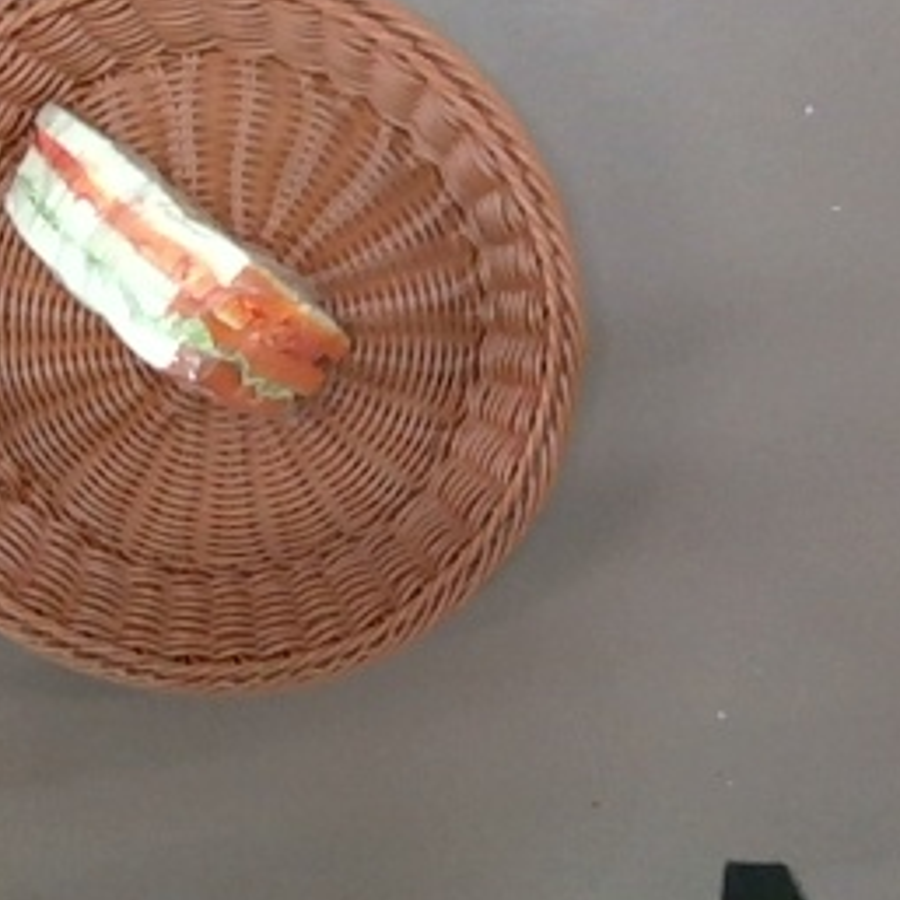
Prompt: If only the right half of the picture were kept, would the sandwich be cropped out?
Response: yes

Prompt: To push the sandwich aside, should the gripper travel along the right or left part of the frame?
Response: left

